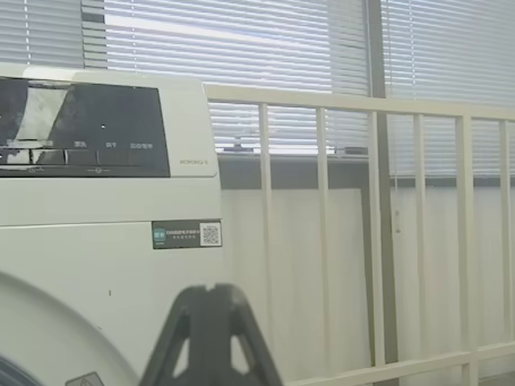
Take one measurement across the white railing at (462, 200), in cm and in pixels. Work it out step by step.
Physical size ~ 76.3 cm
Edge pixels: (459, 370), (464, 104)
Apparent size = sqrt((464 - 459)**2 + (370 - 104)**2) = 266 px
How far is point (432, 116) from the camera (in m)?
1.517
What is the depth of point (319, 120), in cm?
143.4
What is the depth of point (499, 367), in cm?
169.4
